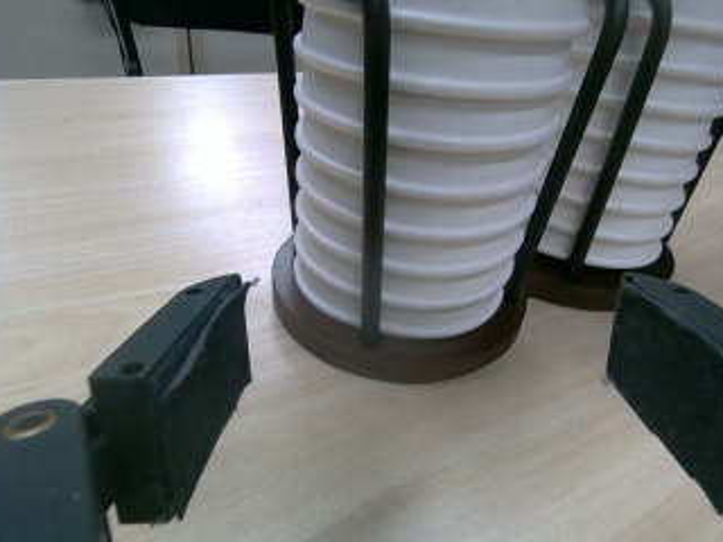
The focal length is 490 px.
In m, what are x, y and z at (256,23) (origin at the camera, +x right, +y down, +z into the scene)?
(-0.202, -0.478, 0.951)

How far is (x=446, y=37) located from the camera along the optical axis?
11.8cm

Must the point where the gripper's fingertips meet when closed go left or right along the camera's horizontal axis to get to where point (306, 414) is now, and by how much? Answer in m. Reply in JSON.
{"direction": "left", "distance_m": 0.032}

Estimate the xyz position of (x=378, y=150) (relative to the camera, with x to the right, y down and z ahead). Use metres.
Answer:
(0.005, -0.032, 0.132)

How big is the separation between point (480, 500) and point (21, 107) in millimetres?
400

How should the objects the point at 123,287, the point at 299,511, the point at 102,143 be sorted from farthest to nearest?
the point at 102,143, the point at 123,287, the point at 299,511

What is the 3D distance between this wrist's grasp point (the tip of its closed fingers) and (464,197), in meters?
0.046

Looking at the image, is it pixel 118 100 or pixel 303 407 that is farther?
pixel 118 100

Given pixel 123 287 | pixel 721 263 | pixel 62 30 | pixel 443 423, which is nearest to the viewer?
pixel 443 423

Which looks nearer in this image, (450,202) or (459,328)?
(450,202)

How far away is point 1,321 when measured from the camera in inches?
7.10

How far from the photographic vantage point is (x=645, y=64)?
0.535ft

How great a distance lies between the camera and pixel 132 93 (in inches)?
16.10

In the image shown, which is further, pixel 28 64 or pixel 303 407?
pixel 28 64

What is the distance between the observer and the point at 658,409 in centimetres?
8.2

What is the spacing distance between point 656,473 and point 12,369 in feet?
0.687

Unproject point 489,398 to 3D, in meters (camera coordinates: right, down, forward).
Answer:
(0.045, 0.045, 0.170)

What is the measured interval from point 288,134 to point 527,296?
126mm

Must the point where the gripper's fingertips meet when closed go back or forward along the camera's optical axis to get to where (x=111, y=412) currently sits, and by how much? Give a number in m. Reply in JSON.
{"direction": "back", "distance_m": 0.048}

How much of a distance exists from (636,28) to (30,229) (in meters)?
0.265

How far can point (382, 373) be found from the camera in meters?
0.172

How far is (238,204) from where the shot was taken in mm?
269

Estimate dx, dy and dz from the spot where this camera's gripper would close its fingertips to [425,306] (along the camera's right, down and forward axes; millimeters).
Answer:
(8, 4, 54)

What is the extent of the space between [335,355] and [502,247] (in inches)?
2.75

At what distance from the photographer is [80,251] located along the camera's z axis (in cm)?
22.0

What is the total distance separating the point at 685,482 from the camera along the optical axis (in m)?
0.148

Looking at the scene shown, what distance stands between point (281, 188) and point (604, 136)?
6.89 inches
